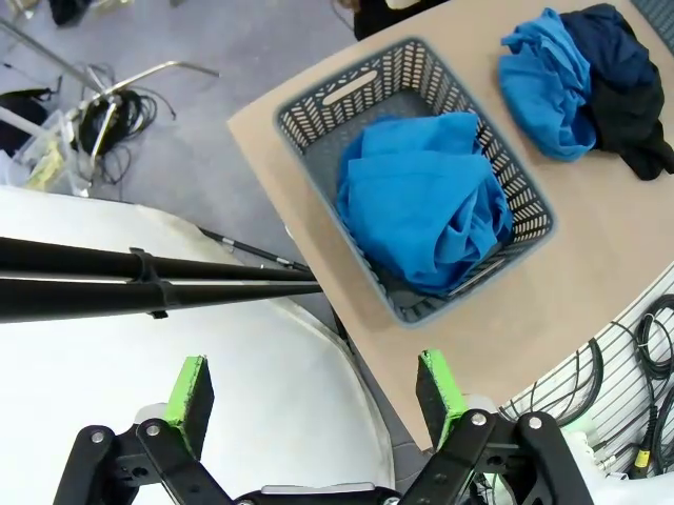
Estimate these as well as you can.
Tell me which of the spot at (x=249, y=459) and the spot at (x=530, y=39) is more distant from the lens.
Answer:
spot at (x=249, y=459)
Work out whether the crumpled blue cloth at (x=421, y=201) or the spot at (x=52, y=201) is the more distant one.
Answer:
spot at (x=52, y=201)
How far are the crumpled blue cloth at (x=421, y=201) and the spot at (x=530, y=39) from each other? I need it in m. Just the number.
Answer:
0.331
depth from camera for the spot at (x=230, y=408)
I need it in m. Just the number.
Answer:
0.626
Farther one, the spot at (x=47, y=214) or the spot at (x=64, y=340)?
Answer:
spot at (x=47, y=214)
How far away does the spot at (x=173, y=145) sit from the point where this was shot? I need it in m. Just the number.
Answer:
1.572
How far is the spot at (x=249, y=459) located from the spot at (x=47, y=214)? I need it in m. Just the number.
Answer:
0.872
